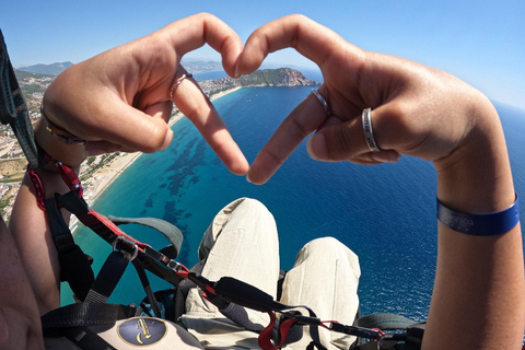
<question>How far away from the viewer does the blue wristband sit? I need it in cm. Reply in plain English.</question>
<answer>It's 23.1 cm away.</answer>
<question>Find the depth of point (497, 199). I need it in cm. Reply in plain English.</question>
<answer>About 23.1 cm from the camera.</answer>
<question>how far apart point (497, 199) and the blue wristband at (479, 220)
I need it in cm. Reply in plain English.</question>
<answer>It comes to 2.0 cm.</answer>
<question>Give me the depth of point (101, 120). I need it in cm. Reply in plain English.</question>
<answer>Its depth is about 22.6 cm.</answer>
<question>Would point (461, 140) be more than 50 cm from the camera in this shot? (yes/no)</question>
<answer>no</answer>
<question>If I'm looking through this camera, how far away is point (452, 203)? I need it in cm. Reply in plain English.</question>
<answer>Point (452, 203) sits about 24.3 cm away.</answer>
<question>What's the straight distance from point (461, 140) over to point (101, 120)? I need it in cm. Reply in plain English.</question>
<answer>It comes to 24.9 cm.</answer>
